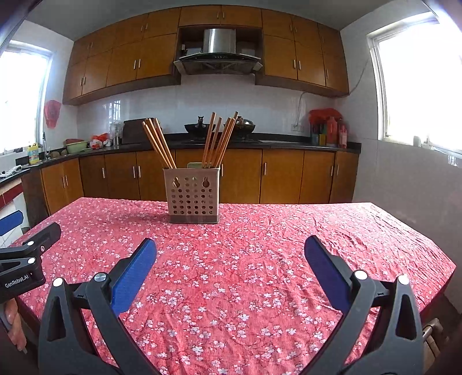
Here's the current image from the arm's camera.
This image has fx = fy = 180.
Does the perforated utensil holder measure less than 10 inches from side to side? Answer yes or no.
Yes.

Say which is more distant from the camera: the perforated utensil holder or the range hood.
The range hood is more distant.

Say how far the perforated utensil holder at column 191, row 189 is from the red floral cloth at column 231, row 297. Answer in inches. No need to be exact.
Estimated: 10 inches.

